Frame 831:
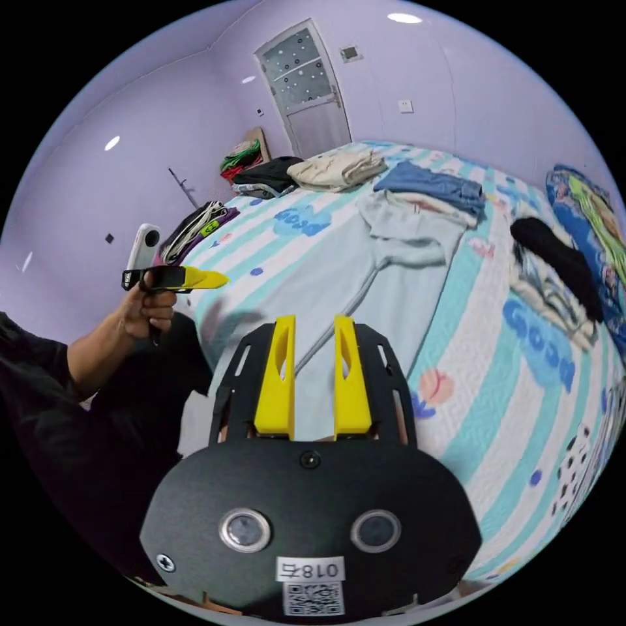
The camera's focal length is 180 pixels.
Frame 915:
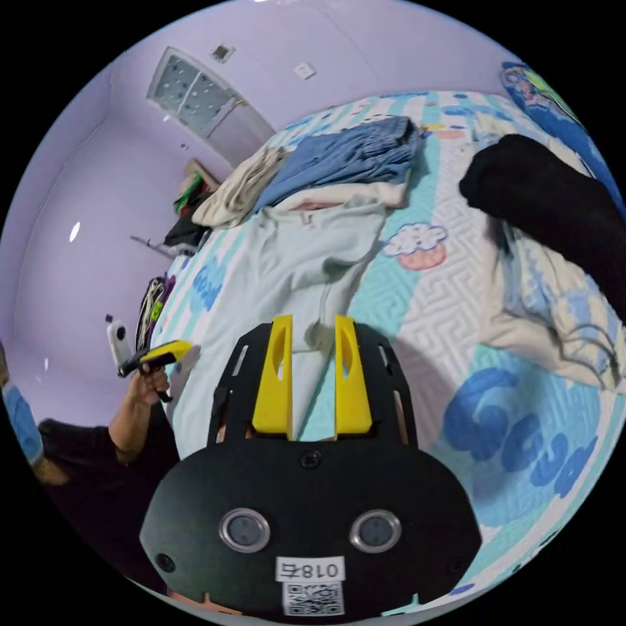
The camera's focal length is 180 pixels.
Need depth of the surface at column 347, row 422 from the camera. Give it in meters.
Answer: 0.061 m
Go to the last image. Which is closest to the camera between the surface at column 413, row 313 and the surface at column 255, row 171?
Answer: the surface at column 413, row 313
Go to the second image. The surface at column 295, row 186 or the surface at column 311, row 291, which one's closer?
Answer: the surface at column 311, row 291
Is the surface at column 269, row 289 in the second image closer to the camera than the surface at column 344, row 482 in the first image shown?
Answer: no
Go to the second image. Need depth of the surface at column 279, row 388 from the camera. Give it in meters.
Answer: 0.072 m
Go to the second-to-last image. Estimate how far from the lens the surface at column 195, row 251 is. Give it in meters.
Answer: 0.588 m
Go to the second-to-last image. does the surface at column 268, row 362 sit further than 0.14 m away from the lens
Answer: no
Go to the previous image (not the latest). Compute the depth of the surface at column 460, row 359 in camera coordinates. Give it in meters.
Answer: 0.225 m
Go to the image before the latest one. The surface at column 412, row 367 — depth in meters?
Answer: 0.243 m
